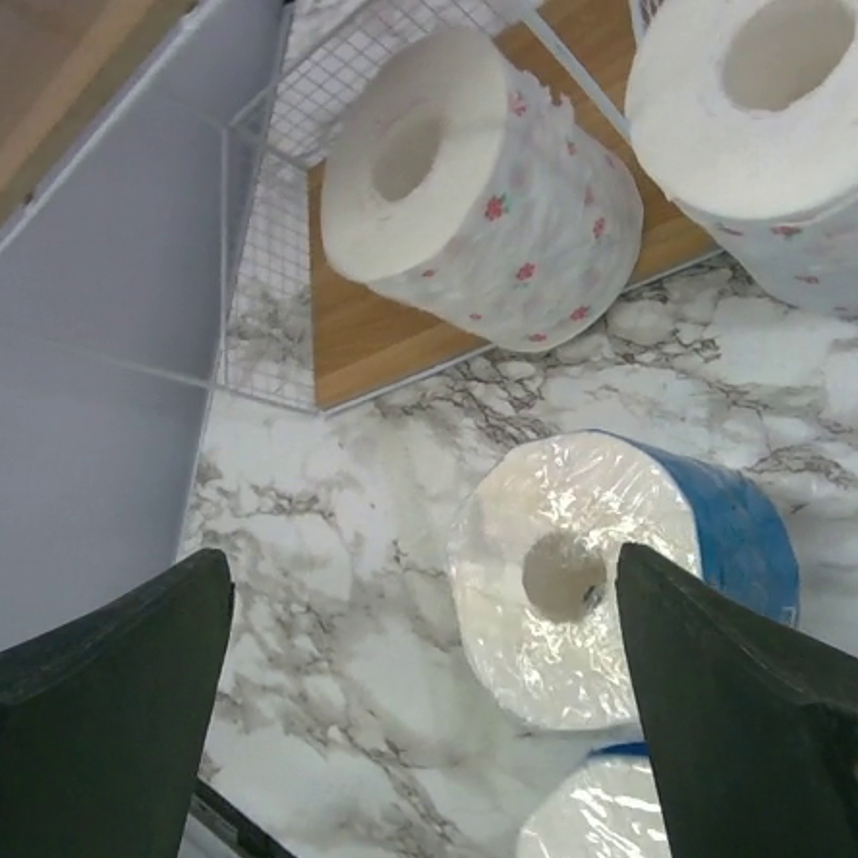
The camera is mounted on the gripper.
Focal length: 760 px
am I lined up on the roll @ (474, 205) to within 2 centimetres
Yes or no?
No
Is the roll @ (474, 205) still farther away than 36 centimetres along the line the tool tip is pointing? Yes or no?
No
